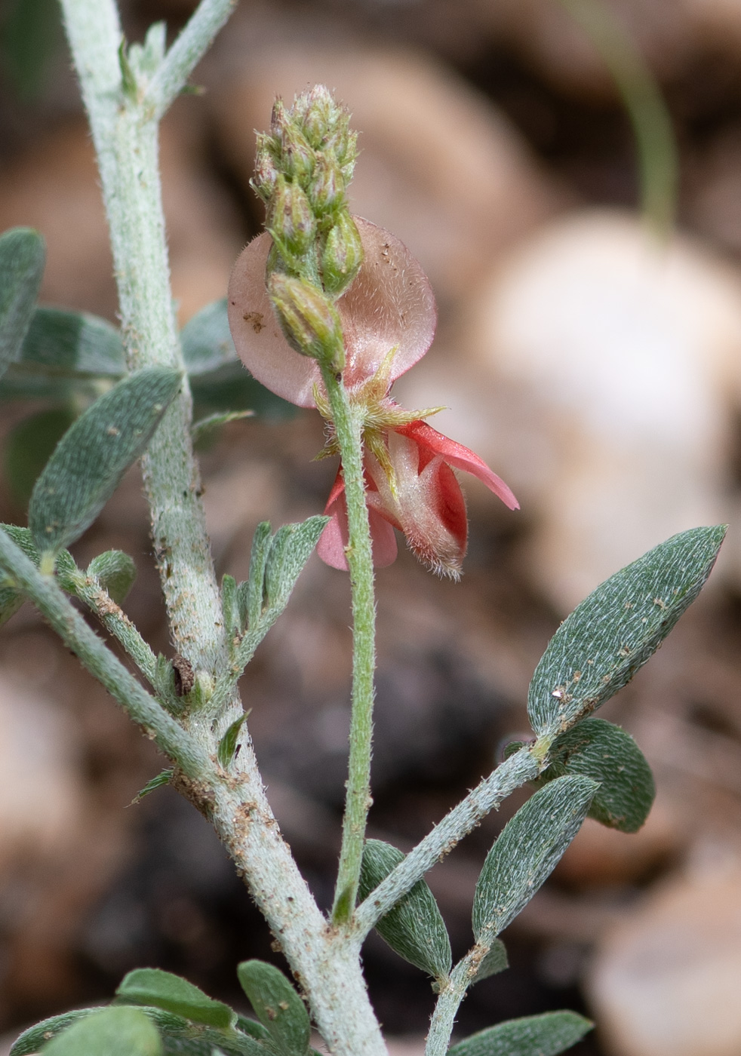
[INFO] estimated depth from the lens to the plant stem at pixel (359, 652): 5.9 cm
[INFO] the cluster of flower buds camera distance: 5.7 cm
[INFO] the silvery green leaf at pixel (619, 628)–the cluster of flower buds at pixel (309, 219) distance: 2.1 cm
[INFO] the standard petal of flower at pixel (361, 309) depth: 6.4 cm
